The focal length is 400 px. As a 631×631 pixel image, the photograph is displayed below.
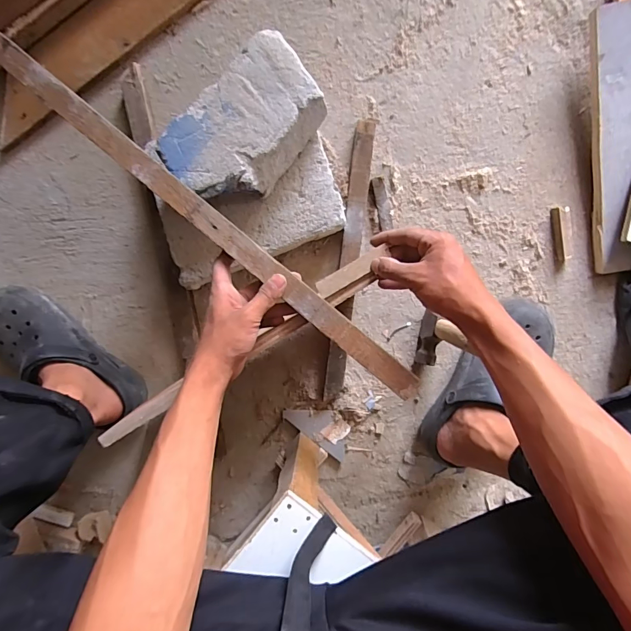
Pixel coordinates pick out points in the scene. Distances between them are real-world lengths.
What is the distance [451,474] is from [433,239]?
42.8cm

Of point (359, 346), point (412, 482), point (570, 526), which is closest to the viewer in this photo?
point (570, 526)

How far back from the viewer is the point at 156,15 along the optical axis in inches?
23.53

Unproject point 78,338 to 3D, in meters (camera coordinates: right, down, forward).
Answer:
(-0.352, 0.034, 0.596)

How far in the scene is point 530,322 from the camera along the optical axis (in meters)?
0.564

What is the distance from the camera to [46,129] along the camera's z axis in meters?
0.625

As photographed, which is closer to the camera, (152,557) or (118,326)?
(152,557)

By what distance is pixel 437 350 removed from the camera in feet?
2.107

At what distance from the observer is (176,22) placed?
1.996ft

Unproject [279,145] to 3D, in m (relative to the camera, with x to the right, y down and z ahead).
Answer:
(-0.044, -0.206, 0.487)

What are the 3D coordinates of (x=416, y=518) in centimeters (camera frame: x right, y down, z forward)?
(16.1, 32.2, 63.9)

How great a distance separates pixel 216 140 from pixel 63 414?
1.242 ft

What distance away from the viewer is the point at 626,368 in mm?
614

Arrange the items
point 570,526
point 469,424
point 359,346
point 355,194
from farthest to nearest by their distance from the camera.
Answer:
point 355,194 → point 469,424 → point 359,346 → point 570,526

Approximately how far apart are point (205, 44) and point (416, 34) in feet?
1.038

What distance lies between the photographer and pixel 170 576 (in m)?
0.298

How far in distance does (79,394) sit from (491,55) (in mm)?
753

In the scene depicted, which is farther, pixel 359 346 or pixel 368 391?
pixel 368 391

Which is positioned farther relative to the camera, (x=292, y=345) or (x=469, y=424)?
(x=292, y=345)

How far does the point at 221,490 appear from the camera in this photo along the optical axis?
665 mm

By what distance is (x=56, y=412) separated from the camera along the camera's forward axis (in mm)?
485

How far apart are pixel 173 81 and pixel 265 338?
442 mm

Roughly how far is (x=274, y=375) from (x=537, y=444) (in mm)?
412
